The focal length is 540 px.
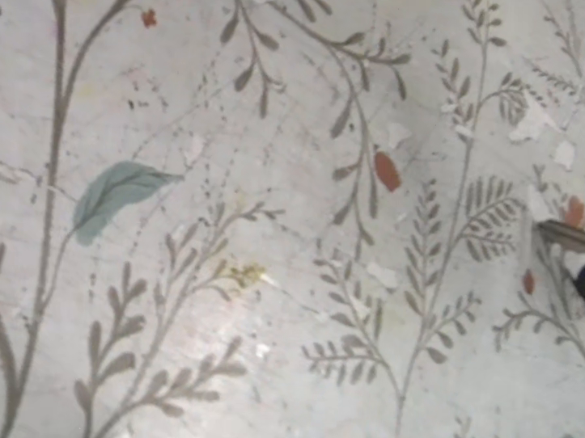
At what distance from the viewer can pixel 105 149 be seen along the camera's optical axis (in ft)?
0.36

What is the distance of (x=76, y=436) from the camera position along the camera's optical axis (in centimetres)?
9.8

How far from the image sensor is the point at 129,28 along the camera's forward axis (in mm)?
117

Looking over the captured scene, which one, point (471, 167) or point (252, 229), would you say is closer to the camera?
point (252, 229)

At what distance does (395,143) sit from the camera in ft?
0.54

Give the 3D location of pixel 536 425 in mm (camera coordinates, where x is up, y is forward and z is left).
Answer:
(-56, 186, -65)

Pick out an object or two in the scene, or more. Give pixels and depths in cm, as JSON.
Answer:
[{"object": "counter", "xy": [180, 82], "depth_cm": 12.4}]

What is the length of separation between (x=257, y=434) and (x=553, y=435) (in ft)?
0.34

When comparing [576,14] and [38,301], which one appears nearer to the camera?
[38,301]

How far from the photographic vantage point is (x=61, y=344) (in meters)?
0.10

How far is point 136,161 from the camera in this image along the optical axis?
114 mm

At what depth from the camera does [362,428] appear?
0.474 feet

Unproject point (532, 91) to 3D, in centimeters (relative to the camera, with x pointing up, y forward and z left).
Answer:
(3.7, 20.6, -7.0)

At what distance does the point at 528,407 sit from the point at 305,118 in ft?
0.34

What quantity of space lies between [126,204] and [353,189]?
0.06 metres

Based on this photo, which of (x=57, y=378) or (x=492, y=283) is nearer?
(x=57, y=378)

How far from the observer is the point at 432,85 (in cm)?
17.7
